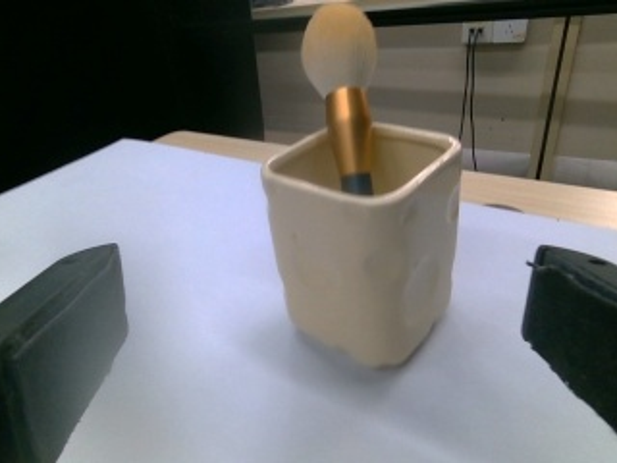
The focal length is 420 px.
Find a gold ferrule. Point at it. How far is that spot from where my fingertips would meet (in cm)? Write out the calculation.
Where the fingertips would meet: pixel (317, 255), depth ≈ 11.2 cm
Gold ferrule: pixel (346, 108), depth ≈ 22.3 cm
Ahead = object depth - fingertip depth = 22.3 - 11.2 = 11.1 cm
Right of the fingertips ≈ 2.4 cm
Down from the fingertips ≈ -7.1 cm
Straight-line distance = √(ahead² + right² + down²) = √(11.1² + 2.4² + (-7.1)²) = 13.4 cm
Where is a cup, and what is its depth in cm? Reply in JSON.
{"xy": [363, 245], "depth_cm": 18.1}
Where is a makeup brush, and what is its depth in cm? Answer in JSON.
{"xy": [340, 35], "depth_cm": 21.6}
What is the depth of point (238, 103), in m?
1.388
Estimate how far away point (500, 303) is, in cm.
25.6
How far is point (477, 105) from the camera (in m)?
1.331
